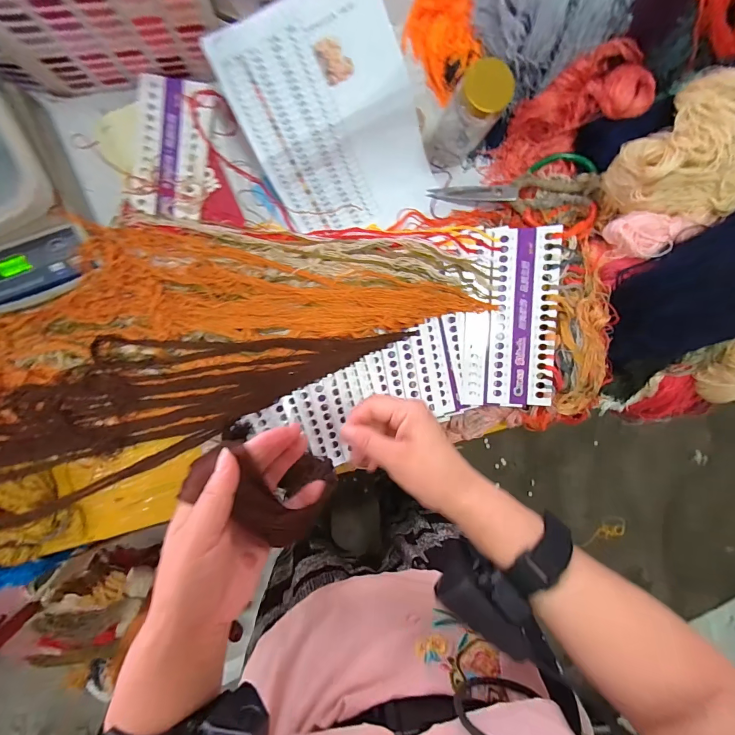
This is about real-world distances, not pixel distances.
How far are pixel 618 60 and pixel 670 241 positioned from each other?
229 mm

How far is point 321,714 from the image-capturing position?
28.6 centimetres

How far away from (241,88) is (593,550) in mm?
1522

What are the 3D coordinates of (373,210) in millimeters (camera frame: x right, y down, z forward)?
(9, -225, 539)

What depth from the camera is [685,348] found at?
0.483m

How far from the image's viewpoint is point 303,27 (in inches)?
16.56

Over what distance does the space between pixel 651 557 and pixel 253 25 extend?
1.695 m

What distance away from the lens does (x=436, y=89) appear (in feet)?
1.715

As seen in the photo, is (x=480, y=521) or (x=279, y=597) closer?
(x=480, y=521)

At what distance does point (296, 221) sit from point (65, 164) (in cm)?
30.1

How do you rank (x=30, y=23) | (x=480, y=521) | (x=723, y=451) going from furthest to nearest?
(x=723, y=451) → (x=30, y=23) → (x=480, y=521)

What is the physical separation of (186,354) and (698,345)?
26.32 inches

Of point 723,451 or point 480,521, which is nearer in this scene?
point 480,521

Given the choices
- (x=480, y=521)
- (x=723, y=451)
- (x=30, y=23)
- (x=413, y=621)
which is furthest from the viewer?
(x=723, y=451)

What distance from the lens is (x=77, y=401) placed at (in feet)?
1.684

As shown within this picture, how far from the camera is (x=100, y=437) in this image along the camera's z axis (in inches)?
20.44

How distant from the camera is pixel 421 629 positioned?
32.4 centimetres

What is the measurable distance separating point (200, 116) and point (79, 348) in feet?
1.121

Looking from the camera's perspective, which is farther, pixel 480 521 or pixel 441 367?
pixel 441 367

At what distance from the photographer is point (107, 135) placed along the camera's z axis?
19.13 inches

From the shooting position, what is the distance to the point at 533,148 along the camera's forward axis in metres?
0.529

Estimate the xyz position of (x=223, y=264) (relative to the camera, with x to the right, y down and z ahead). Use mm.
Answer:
(-191, -136, 499)

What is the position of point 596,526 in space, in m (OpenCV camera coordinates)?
(0.751, 0.523, 1.237)
